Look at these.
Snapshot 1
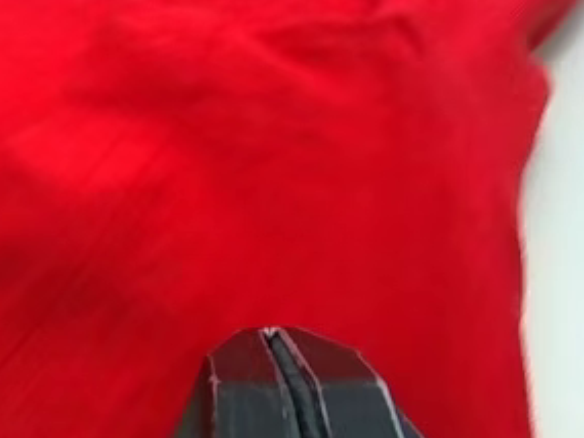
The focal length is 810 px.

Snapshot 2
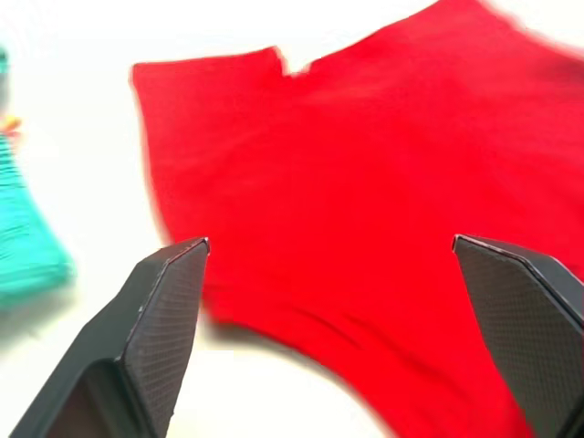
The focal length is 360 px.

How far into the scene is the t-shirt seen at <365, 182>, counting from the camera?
22.6 cm

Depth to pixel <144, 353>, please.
6.1 cm

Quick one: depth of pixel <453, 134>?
25.2 cm

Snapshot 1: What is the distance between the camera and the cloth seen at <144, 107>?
12.8 cm

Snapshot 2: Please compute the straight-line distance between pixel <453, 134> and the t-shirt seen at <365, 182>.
8.1 cm

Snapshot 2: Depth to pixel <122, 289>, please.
6.8 cm

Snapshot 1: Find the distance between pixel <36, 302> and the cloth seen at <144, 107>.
4.0 cm

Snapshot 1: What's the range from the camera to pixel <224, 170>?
12.3 cm

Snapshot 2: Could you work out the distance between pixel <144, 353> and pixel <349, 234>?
15.4 cm

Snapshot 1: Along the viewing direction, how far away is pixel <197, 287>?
10.8 cm

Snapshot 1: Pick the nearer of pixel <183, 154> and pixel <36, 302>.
pixel <36, 302>

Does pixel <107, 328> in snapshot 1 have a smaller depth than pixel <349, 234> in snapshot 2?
yep

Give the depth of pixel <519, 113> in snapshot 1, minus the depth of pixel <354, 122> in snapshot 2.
-10.2 cm

